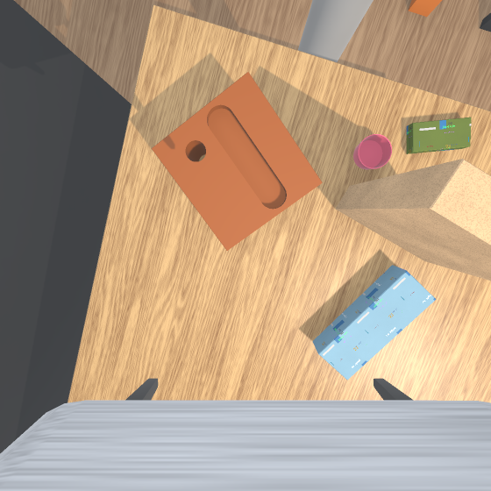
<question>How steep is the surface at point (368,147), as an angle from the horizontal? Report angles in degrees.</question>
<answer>0</answer>
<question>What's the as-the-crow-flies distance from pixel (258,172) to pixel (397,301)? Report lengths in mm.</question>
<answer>276</answer>
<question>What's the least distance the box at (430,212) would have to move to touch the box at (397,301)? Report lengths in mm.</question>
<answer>30</answer>
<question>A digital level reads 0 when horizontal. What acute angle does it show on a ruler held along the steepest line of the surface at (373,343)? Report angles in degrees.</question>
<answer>0</answer>
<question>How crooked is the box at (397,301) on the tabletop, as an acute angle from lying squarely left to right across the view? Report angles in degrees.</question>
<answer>47</answer>
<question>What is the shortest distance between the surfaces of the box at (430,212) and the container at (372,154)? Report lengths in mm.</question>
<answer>28</answer>
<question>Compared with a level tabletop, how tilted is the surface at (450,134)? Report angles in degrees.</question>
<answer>0</answer>
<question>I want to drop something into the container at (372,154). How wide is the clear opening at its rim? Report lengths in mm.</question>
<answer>45</answer>
